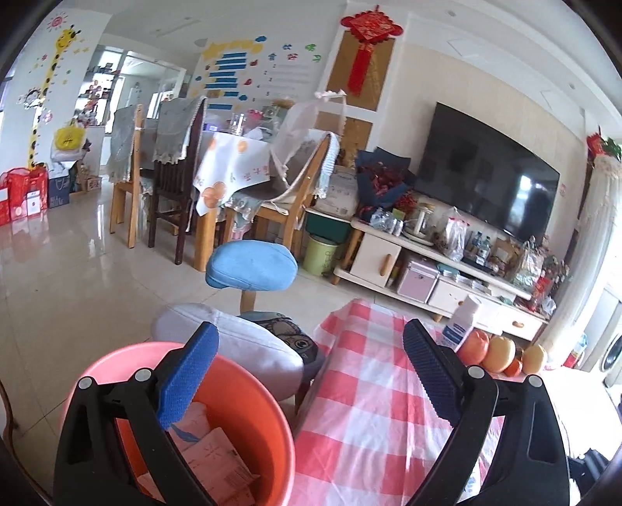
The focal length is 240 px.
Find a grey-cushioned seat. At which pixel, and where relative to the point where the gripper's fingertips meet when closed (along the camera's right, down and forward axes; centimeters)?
(233, 343), offset (-11.4, 8.8, 18.7)

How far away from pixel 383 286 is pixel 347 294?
9.41 inches

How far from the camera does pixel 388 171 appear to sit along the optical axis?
4.700 ft

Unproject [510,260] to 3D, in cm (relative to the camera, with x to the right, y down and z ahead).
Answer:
(144.4, 2.2, 131.0)

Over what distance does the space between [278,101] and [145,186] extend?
43.44 inches

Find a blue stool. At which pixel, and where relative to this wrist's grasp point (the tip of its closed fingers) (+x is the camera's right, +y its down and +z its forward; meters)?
(251, 269), offset (-0.157, -0.005, 0.470)

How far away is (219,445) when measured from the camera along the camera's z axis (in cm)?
21.1

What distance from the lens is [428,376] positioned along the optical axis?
0.256 feet

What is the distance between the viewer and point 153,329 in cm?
32.3

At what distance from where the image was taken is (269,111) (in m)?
1.406

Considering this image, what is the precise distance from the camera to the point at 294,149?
1.030 metres

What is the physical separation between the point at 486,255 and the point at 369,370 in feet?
5.132

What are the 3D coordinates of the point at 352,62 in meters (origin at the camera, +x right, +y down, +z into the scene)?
(0.302, -1.483, 1.360)

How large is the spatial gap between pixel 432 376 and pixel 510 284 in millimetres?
1776

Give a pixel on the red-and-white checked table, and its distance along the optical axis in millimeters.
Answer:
(369, 409), 261 millimeters

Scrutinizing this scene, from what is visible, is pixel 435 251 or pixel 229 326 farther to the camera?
pixel 435 251

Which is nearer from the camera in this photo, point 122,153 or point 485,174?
point 122,153

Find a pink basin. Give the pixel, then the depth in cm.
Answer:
(249, 397), 20.3 cm

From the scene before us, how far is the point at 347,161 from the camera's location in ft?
5.262

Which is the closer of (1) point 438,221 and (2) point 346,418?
(2) point 346,418

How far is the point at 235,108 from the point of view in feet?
5.755

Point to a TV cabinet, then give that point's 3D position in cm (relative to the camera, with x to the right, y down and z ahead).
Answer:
[389, 253], at (46.6, -2.5, 141.0)
